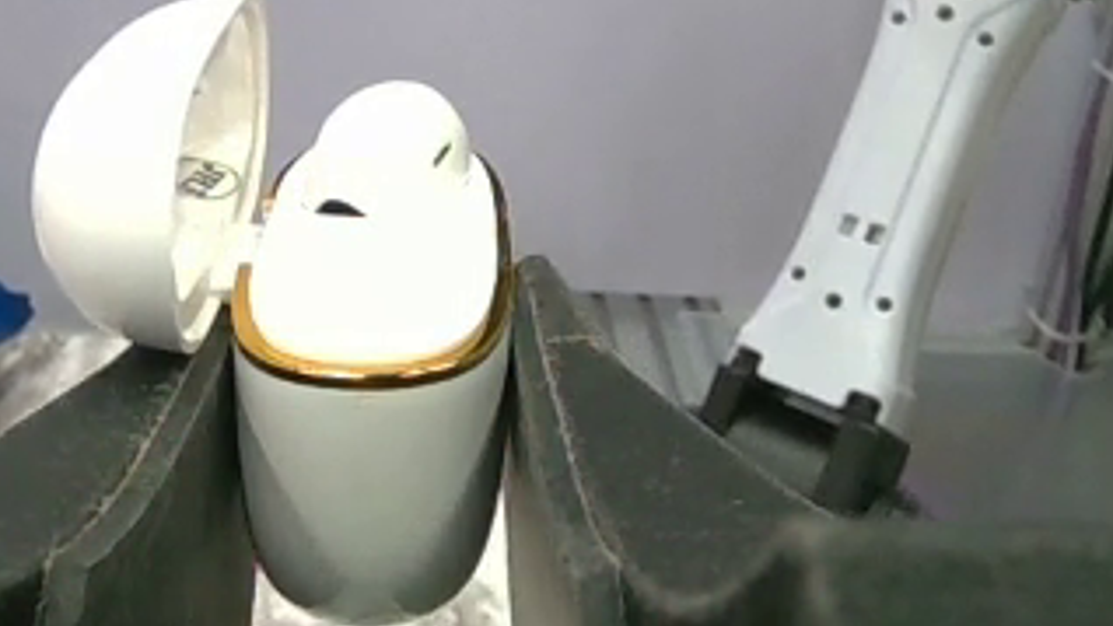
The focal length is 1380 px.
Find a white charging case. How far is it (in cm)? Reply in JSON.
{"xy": [369, 309], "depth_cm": 10.8}
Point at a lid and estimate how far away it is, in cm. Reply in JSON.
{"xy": [148, 152], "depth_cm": 10.3}
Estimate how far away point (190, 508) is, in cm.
9.8
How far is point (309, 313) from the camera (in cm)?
10.7
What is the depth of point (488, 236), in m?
0.121
